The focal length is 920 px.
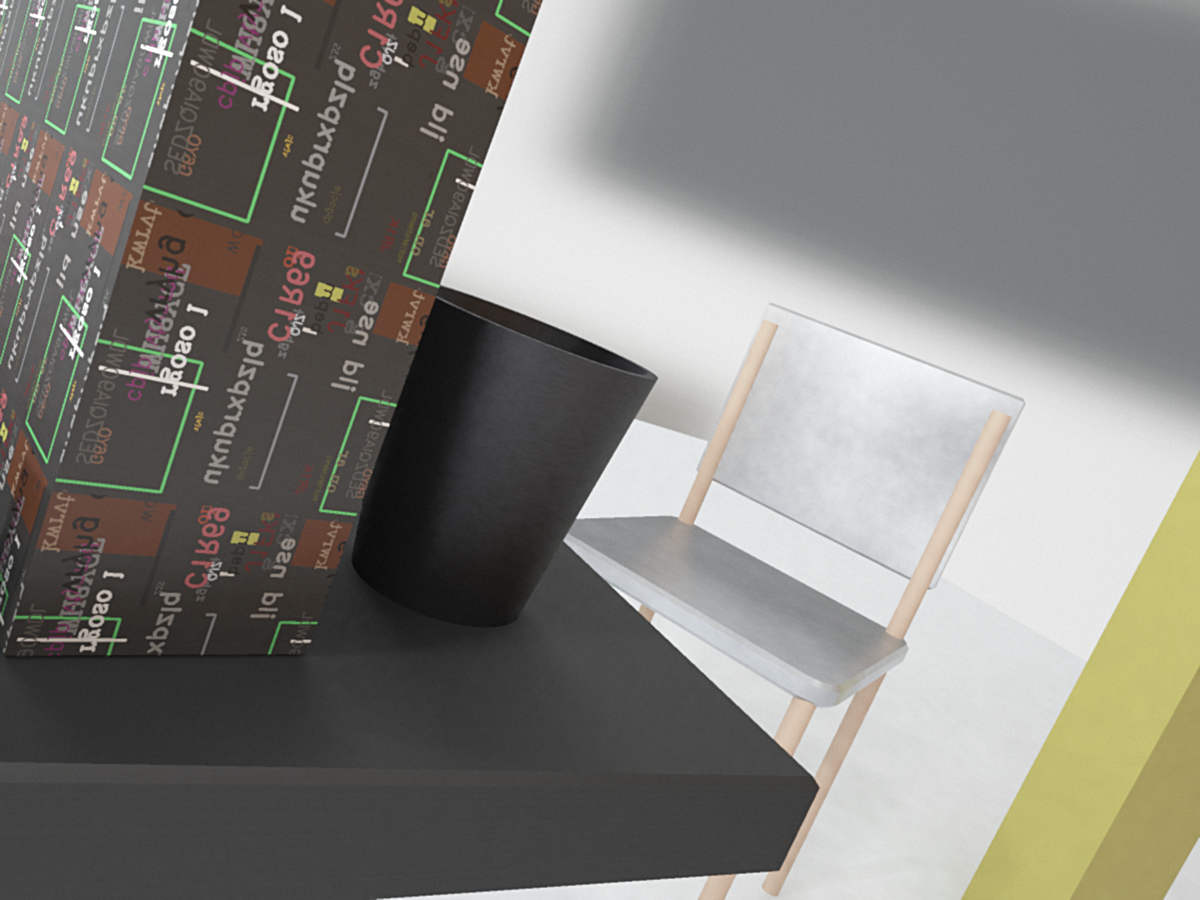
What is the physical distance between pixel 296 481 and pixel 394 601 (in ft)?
0.231

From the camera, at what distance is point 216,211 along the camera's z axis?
0.495 ft

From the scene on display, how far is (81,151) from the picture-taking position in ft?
0.563

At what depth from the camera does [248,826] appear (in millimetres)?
158

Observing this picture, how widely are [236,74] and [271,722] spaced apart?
113mm

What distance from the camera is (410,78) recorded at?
0.534 ft

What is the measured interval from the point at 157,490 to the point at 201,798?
53 mm

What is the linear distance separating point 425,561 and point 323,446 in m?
0.064

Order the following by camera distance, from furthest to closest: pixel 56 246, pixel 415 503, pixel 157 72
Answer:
1. pixel 415 503
2. pixel 56 246
3. pixel 157 72

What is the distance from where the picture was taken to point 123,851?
148mm

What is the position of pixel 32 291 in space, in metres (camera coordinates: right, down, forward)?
(-0.112, -0.031, 0.181)

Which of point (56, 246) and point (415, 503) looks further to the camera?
point (415, 503)

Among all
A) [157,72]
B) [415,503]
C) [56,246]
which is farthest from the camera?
[415,503]

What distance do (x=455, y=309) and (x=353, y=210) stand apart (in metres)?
0.056

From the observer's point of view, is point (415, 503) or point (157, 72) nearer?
point (157, 72)

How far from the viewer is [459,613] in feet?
0.793

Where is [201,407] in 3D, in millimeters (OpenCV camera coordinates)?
(-70, -7, 162)

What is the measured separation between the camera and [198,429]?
0.163m

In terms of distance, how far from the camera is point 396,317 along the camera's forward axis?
17.9 centimetres

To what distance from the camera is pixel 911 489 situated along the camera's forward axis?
4.489 ft

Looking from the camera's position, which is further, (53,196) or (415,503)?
(415,503)

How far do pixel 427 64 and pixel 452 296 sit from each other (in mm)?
109

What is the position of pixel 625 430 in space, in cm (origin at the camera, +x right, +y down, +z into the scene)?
(0.7, -0.5, 24.7)
